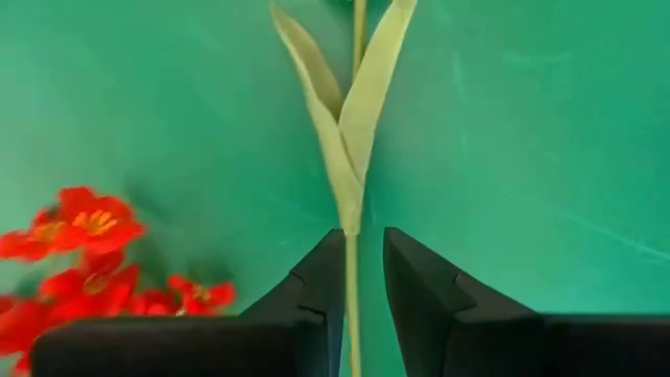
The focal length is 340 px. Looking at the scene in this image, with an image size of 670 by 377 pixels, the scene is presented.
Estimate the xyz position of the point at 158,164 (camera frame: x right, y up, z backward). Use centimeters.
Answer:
(-8.5, 1.0, -16.5)

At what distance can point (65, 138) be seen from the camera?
168 millimetres

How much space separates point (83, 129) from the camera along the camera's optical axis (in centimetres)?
16.7

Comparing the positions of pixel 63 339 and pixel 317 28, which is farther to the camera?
pixel 317 28

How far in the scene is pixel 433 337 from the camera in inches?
2.82

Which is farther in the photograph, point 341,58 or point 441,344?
point 341,58

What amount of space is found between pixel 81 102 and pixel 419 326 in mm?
183

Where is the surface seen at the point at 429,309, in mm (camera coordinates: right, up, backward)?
(21, -26, -72)

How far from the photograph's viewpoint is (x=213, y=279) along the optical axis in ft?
0.54

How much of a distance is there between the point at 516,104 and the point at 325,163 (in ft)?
0.30

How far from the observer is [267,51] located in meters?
0.15

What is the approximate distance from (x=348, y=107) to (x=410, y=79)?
1.23 inches

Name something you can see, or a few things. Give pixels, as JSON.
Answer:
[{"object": "long green artificial stalk", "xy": [352, 225]}]

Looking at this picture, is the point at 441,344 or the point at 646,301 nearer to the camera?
the point at 441,344

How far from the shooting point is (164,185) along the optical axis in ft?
0.54

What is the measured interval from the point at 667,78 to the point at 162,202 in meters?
0.24

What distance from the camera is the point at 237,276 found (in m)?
0.17

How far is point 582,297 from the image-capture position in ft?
0.53
